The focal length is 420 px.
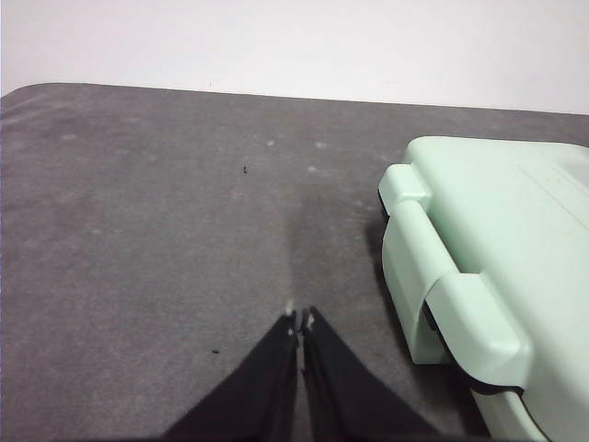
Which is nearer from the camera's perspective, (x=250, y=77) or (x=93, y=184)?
(x=93, y=184)

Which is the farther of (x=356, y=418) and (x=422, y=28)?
(x=422, y=28)

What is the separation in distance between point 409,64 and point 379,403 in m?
0.682

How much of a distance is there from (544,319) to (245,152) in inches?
15.06

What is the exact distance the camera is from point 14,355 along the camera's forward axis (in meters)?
0.241

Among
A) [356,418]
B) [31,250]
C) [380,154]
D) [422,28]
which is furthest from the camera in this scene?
[422,28]

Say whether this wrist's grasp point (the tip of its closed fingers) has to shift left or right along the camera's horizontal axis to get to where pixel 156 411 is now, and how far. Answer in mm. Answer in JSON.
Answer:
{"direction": "left", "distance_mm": 77}

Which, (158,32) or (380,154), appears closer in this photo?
(380,154)

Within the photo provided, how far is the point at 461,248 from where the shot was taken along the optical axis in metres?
0.229

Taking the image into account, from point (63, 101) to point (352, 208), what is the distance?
0.447 metres

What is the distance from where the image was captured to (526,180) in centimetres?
27.9

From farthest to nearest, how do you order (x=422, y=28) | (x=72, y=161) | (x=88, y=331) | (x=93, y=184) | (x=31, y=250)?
(x=422, y=28) → (x=72, y=161) → (x=93, y=184) → (x=31, y=250) → (x=88, y=331)

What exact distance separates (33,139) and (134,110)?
0.138m

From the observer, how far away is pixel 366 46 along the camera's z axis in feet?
2.141

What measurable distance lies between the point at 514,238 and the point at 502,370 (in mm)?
76

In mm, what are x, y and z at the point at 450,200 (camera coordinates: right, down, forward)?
(91, -13, 256)

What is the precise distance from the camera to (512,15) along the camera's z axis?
0.639 m

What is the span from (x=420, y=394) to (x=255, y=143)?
0.365m

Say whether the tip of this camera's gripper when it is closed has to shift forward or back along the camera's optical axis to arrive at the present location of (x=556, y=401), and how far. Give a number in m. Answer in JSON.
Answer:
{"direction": "forward", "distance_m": 0.034}

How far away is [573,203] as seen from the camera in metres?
0.256

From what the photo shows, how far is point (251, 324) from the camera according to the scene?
27.5 centimetres

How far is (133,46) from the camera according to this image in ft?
2.059

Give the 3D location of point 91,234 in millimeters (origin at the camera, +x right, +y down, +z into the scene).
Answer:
(-170, 10, 341)

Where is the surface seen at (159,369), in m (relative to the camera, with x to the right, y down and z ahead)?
(-0.082, 0.086, 0.242)

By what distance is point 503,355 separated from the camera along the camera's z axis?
6.70 inches

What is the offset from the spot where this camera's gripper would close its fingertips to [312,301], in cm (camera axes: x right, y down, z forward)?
(0.7, 2.8, 17.5)

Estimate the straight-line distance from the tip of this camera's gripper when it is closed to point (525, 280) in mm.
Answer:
123
